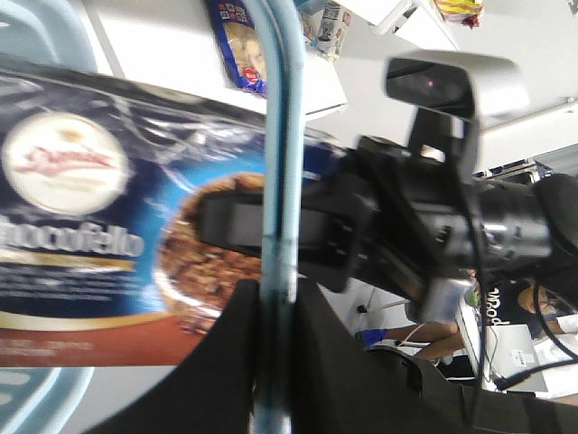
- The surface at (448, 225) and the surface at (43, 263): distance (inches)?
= 7.8
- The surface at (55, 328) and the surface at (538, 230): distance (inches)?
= 10.5
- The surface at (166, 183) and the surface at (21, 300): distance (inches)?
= 2.7
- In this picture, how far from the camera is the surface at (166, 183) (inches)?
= 7.5
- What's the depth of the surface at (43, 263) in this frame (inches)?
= 6.1
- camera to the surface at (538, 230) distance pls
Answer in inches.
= 10.8
